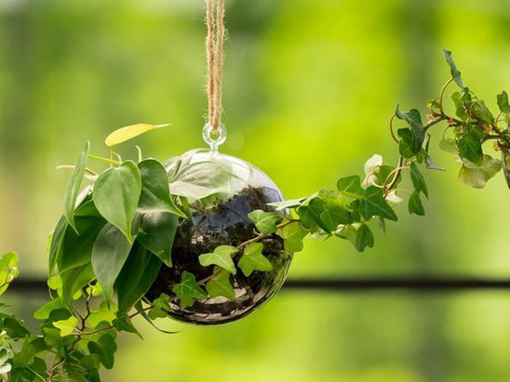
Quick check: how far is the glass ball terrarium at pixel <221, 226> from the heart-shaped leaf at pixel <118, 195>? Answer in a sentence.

The 3D distance between the glass ball terrarium at pixel <221, 226> and the heart-shaped leaf at pixel <118, 195> comes to 2.9 inches.

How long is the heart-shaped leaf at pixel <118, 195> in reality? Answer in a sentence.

The overall length of the heart-shaped leaf at pixel <118, 195> works out to 1.5 inches.

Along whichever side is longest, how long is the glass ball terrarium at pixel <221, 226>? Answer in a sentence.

A ruler laid along the glass ball terrarium at pixel <221, 226> would read about 4.1 inches.

